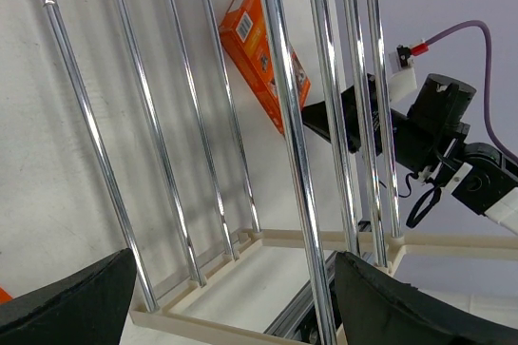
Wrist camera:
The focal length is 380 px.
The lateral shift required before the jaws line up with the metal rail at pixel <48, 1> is 5.3 in left.
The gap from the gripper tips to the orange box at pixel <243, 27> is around 14.5 in.
